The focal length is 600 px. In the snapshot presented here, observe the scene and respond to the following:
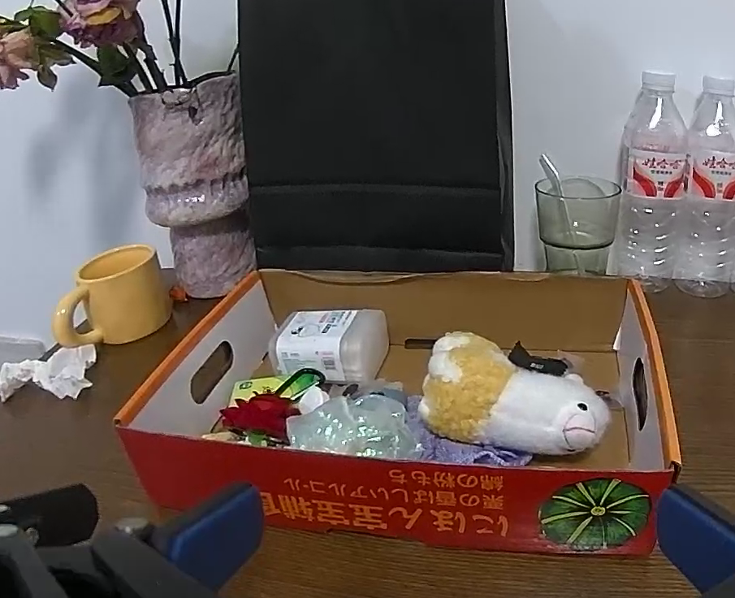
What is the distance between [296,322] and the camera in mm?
503

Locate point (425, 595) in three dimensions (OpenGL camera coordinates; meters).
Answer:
(0.027, -0.158, -0.295)

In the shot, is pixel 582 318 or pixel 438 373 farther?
pixel 582 318

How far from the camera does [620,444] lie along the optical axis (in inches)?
14.90

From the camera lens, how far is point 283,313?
0.55 meters

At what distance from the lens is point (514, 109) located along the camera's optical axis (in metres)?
0.59

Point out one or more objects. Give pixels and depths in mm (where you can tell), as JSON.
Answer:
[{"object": "glass", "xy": [575, 223]}, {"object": "open red cardboard box", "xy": [380, 504], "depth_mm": 315}, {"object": "yellow mug", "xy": [116, 296], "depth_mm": 585}, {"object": "white wipes pack", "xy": [331, 341], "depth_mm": 466}, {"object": "crumpled clear plastic bag", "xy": [352, 426]}, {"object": "crumpled white tissue", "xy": [51, 374], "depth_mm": 543}]

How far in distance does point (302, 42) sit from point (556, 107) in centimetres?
26.1

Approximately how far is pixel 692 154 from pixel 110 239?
2.499ft

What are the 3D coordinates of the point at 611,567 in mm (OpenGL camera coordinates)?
(131, -148, -290)

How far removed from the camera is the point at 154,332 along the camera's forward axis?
2.036 ft

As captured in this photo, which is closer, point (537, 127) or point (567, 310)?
point (567, 310)

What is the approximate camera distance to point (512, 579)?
0.30m

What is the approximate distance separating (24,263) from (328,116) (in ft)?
2.23

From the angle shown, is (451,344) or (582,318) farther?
(582,318)

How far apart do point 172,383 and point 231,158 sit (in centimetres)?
29.0

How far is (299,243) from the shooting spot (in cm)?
60.5

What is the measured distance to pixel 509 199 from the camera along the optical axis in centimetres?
55.2
